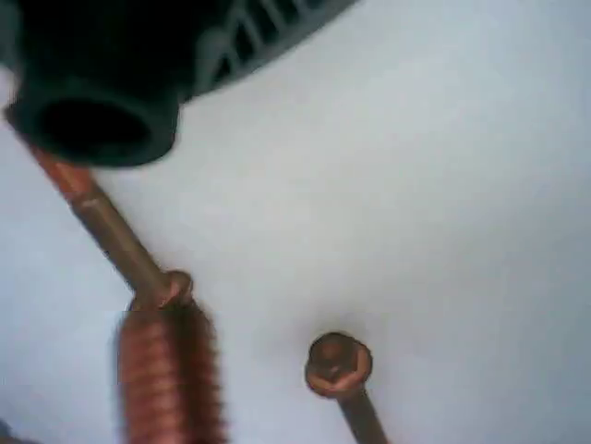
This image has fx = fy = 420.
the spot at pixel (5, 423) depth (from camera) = 17 cm
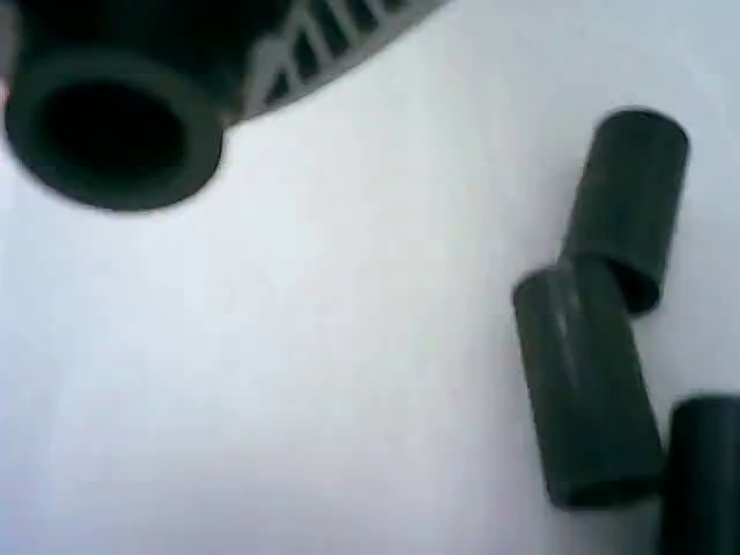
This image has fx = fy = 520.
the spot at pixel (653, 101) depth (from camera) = 18 cm
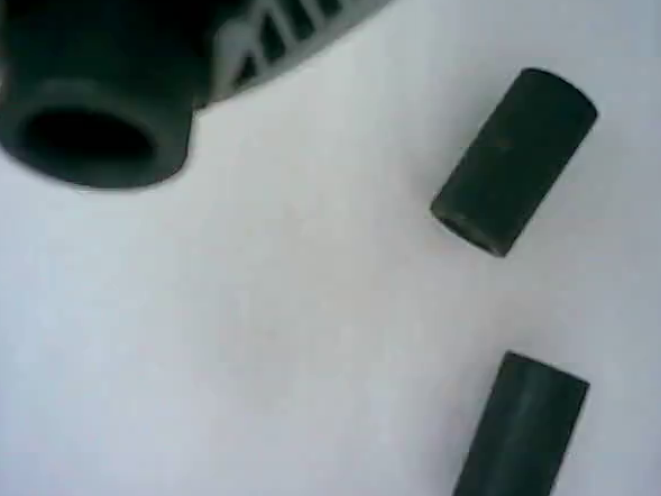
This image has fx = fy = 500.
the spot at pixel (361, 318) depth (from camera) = 22 cm
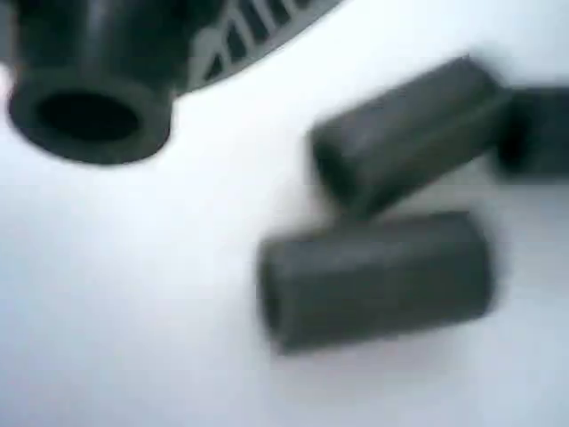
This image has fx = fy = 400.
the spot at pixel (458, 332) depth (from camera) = 21 cm
